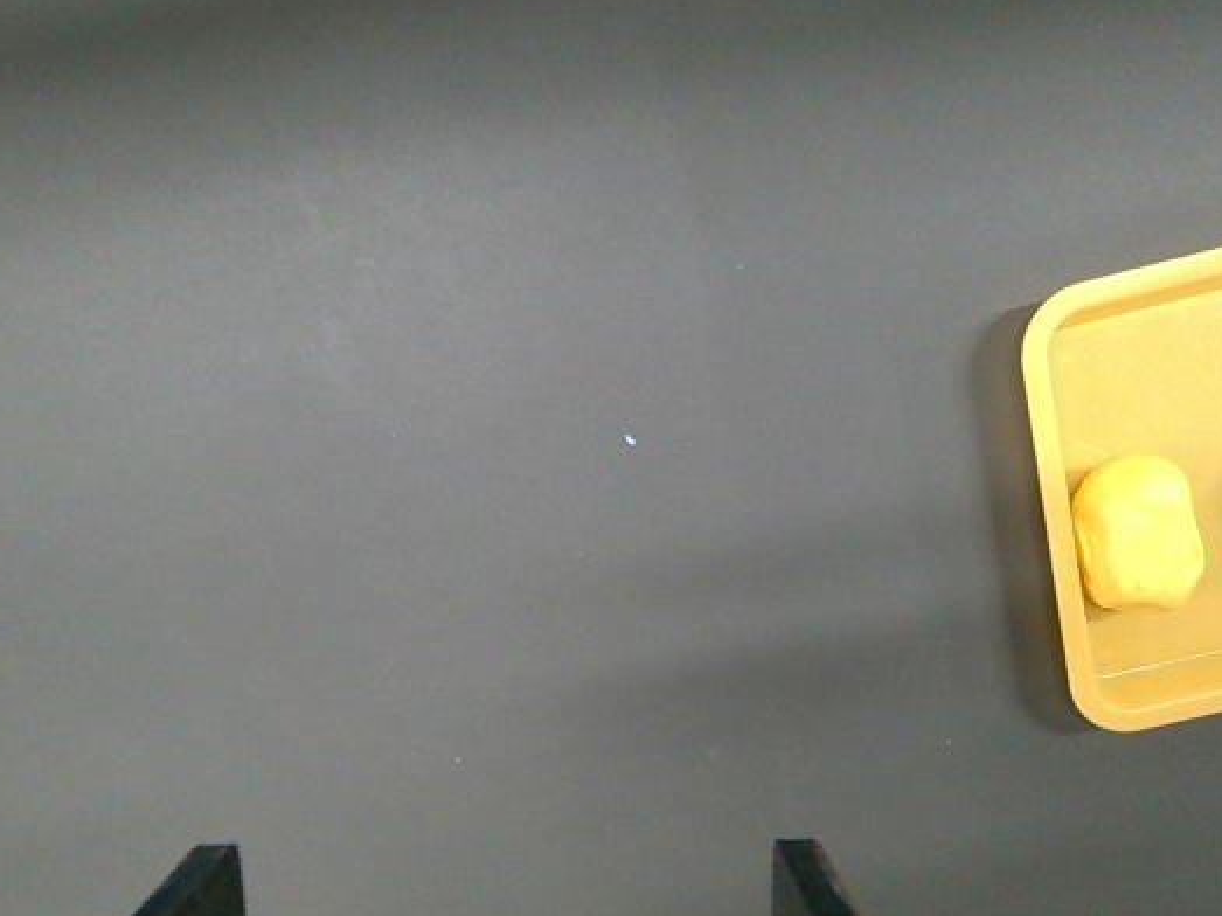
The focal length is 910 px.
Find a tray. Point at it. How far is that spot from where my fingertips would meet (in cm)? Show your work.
Where the fingertips would meet: pixel (511, 901), depth ≈ 16.4 cm
Tray: pixel (1176, 361), depth ≈ 51.3 cm
Forward = object depth - fingertip depth = 51.3 - 16.4 = 34.9 cm
Right of the fingertips ≈ 35.8 cm
Down from the fingertips ≈ -17.6 cm
Straight-line distance = sqrt(forward^2 + right^2 + down^2) = sqrt(34.9^2 + 35.8^2 + (-17.6)^2) = 53.0 cm
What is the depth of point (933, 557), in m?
0.54
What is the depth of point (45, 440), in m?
0.53
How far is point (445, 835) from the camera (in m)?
0.58
